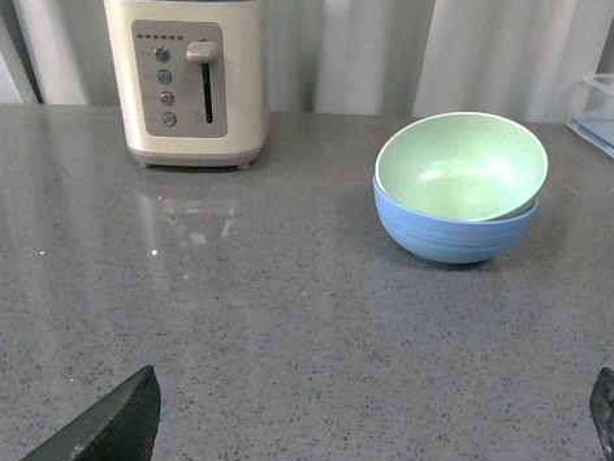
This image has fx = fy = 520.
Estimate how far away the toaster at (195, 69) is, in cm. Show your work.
Actual size ≈ 14.6 cm
Edges: (116, 72), (266, 68)
Apparent size = √((266 − 116)² + (72 − 68)²) = 150 px
Depth = focal length × actual size / apparent size = 520 × 14.6 / 150 = 50.6 cm
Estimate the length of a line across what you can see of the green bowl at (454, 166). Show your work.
Actual size ≈ 13.0 cm
Edges: (378, 156), (545, 175)
Apparent size = √((545 − 378)² + (175 − 156)²) = 168 px
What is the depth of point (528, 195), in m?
0.388
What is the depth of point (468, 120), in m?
0.438
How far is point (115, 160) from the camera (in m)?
0.600
